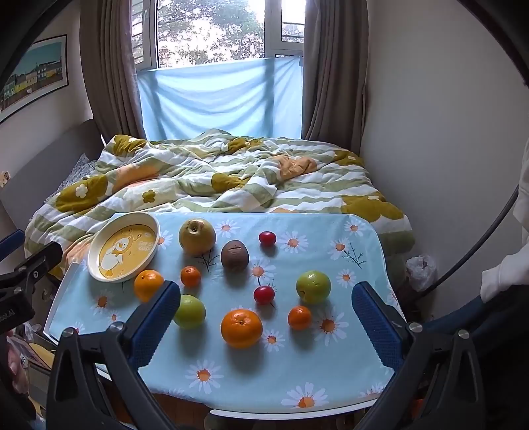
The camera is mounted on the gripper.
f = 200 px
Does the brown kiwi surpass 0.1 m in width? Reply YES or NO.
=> NO
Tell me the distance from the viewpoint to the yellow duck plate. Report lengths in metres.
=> 0.382
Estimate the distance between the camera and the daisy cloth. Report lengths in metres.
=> 0.227
